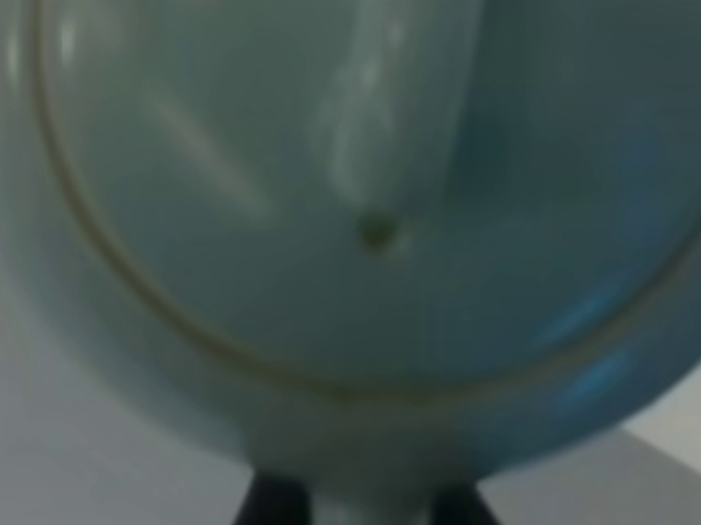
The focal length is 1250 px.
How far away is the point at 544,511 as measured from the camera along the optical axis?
1.715 ft

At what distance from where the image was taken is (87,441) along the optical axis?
492mm

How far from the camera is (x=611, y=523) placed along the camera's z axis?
0.528m

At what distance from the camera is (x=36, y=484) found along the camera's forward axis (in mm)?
489

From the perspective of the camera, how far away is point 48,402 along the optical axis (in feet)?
1.602

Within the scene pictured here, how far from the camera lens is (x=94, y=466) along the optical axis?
492 mm

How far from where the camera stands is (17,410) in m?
0.487
